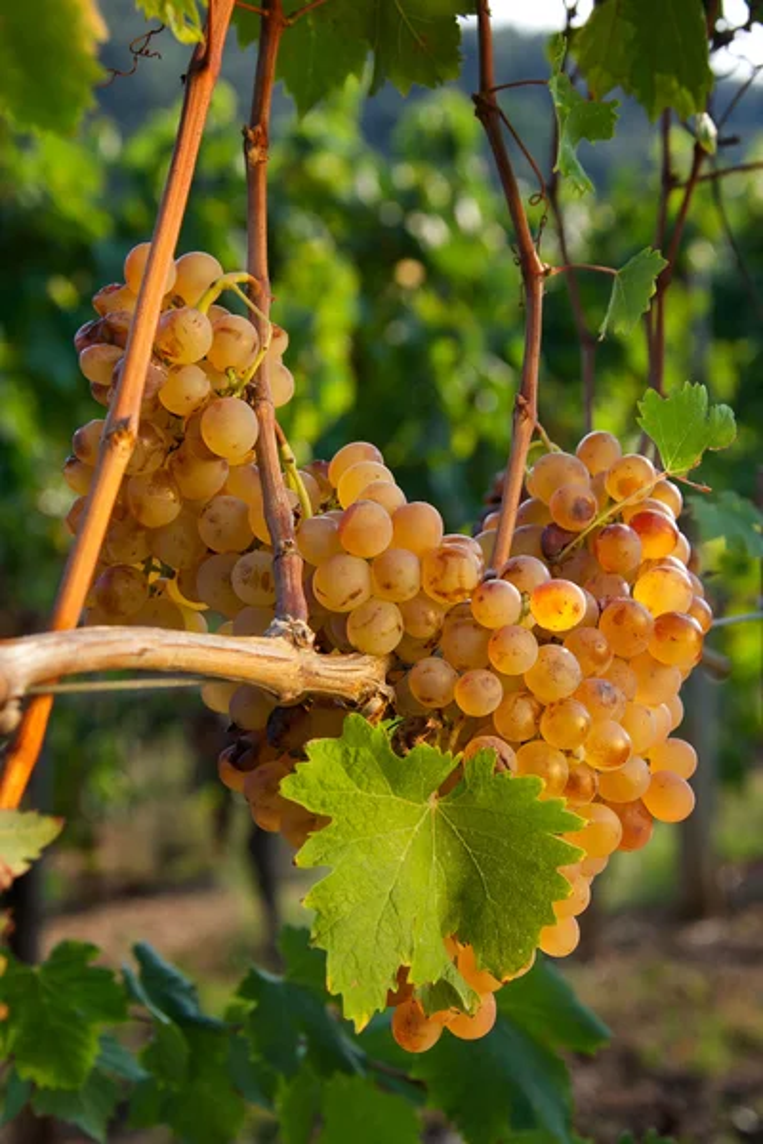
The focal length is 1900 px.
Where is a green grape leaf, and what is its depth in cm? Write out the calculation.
Pixel: (422, 864)
Edges: (281, 788), (552, 910)
Span in the image = √((552 - 281)² + (910 - 788)²) = 297 px
True span ≈ 8.2 cm
Distance from the camera = focal length × true span / span in the image = 1900 × 8.2 / 297 = 52.5 cm
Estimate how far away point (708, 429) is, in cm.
60.7
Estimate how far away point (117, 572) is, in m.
0.580
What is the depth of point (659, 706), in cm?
59.9
